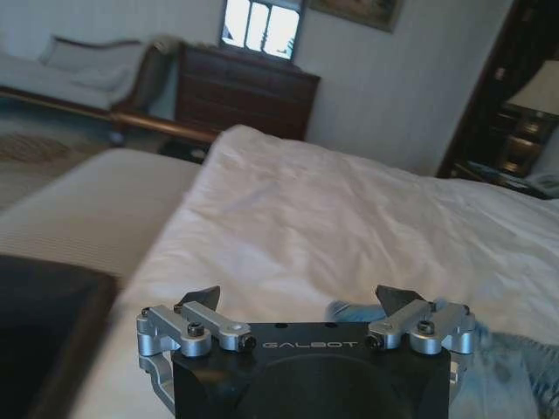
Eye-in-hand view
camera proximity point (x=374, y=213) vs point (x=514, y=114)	Point (x=374, y=213).
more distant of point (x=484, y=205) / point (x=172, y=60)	Point (x=172, y=60).
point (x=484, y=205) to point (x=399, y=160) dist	2.49 m.
